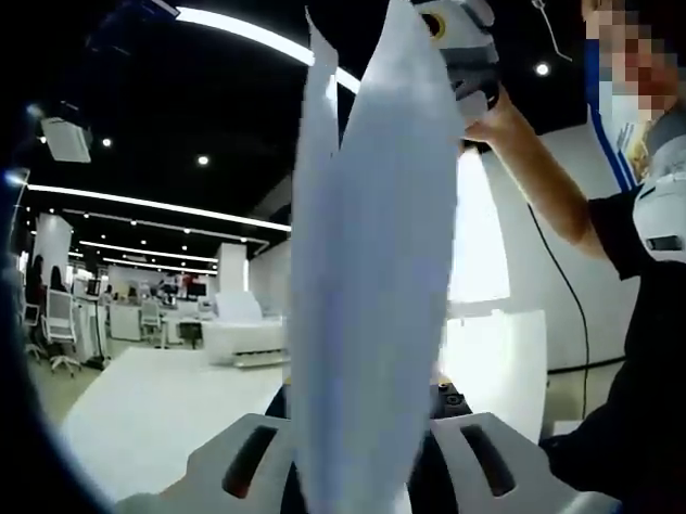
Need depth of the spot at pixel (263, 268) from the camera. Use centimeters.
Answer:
593 centimeters
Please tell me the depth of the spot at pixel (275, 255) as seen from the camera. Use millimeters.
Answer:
5672 millimeters
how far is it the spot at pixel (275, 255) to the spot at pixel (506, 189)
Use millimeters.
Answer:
5147 millimeters
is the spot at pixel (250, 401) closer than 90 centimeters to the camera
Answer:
Yes
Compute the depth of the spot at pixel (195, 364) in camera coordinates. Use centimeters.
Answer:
63 centimeters
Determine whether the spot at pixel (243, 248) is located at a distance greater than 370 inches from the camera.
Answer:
No
